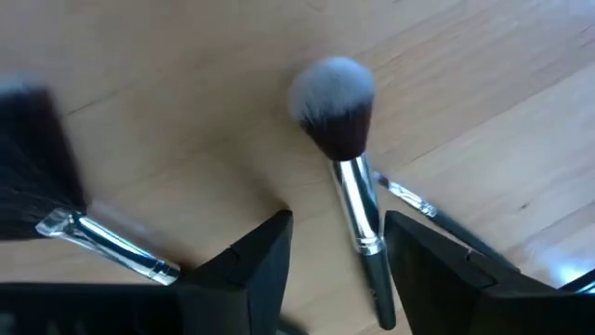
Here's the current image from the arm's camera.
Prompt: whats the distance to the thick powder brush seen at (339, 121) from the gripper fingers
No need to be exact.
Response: 4 centimetres.

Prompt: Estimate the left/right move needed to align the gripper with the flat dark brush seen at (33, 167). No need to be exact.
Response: Left by 7 centimetres.

